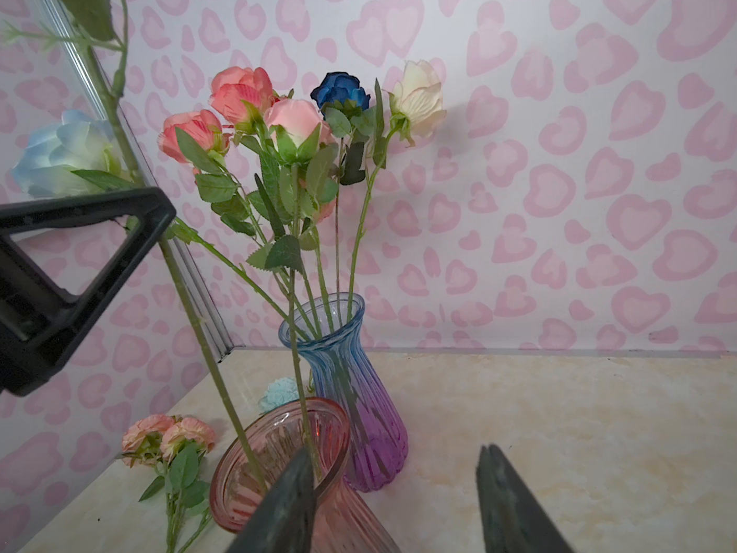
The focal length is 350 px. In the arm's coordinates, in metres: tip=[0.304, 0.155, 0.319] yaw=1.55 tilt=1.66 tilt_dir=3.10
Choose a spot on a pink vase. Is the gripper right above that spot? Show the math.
Pink vase: at (353, 548)
Going straight down, the gripper lands: below the picture
Gap right in the picture ≈ -0.078 m
Gap up in the picture ≈ 0.099 m
Picture right, in the arm's axes = (cos(yaw), sin(yaw)) = (cos(1.55), sin(1.55)) = (0.021, 1.000)
Picture up, in the arm's axes = (-sin(yaw), cos(yaw)) = (-1.000, 0.021)
Move = gap right × picture right + gap up × picture up = -0.078 × (0.021, 1.000) + 0.099 × (-1.000, 0.021) = (-0.101, -0.076) m
Target = tip + move = (0.304, 0.155) + (-0.101, -0.076) = (0.203, 0.079) m
Length of the move = √((-0.101)² + (-0.076)²) = 0.126 m
Lined up (within 0.02 m)? 0.126 ≥ 0.02, so no
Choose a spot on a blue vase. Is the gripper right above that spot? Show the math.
Blue vase: at (346, 380)
Going straight down, the gripper lands: below the picture
Gap right in the picture ≈ -0.096 m
Gap up in the picture ≈ 0.258 m
Picture right, in the arm's axes = (cos(yaw), sin(yaw)) = (cos(1.55), sin(1.55)) = (0.021, 1.000)
Picture up, in the arm's axes = (-sin(yaw), cos(yaw)) = (-1.000, 0.021)
Move = gap right × picture right + gap up × picture up = -0.096 × (0.021, 1.000) + 0.258 × (-1.000, 0.021) = (-0.260, -0.091) m
Target = tip + move = (0.304, 0.155) + (-0.260, -0.091) = (0.044, 0.064) m
Length of the move = √((-0.260)² + (-0.091)²) = 0.275 m
Lined up (within 0.02 m)? 0.275 ≥ 0.02, so no
